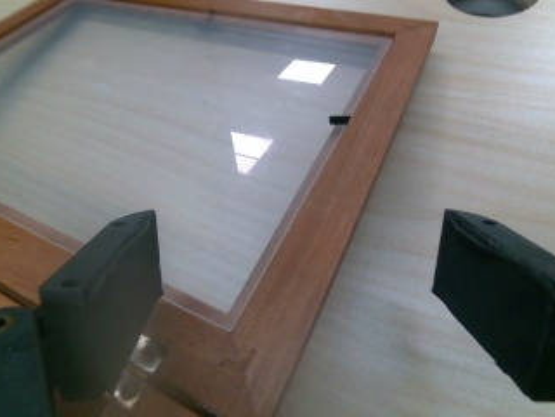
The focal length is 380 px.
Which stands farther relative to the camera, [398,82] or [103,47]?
[103,47]

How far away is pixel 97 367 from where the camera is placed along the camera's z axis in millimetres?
64

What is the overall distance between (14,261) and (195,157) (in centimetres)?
10.3

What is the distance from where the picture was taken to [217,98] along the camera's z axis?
0.208 m

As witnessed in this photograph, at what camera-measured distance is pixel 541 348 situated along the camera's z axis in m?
0.064

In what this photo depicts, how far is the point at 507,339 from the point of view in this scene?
0.072 m

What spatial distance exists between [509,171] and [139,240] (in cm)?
15.2

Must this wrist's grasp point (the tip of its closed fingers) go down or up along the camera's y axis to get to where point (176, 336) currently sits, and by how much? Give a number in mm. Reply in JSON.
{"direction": "down", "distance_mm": 23}

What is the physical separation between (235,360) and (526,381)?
5.6 centimetres

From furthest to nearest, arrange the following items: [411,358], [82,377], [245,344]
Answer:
[411,358]
[245,344]
[82,377]

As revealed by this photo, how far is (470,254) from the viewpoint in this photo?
8.1 centimetres

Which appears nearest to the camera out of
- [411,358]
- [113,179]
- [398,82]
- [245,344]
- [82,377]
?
[82,377]

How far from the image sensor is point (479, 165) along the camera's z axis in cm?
16.4

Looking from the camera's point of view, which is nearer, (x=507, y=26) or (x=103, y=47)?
(x=507, y=26)

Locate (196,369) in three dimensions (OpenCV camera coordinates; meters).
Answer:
(-0.018, 0.035, 0.082)

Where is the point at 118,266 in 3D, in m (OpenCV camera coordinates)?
(-0.031, 0.011, 0.072)

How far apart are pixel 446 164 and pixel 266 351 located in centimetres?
12.4

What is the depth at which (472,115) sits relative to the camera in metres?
0.177

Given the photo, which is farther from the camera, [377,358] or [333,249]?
[377,358]

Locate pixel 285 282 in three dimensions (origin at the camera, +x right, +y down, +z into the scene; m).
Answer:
(0.002, 0.018, 0.094)

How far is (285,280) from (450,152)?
115mm

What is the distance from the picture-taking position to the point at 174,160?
0.624 feet

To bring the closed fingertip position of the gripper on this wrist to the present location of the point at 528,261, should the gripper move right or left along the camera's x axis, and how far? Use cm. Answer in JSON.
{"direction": "right", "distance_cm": 3.9}

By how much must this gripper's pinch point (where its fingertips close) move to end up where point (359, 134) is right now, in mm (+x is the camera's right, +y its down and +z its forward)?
(25, -33, 25)

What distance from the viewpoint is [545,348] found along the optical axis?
64 millimetres

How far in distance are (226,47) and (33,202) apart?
139 mm

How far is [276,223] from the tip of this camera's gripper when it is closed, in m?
0.052
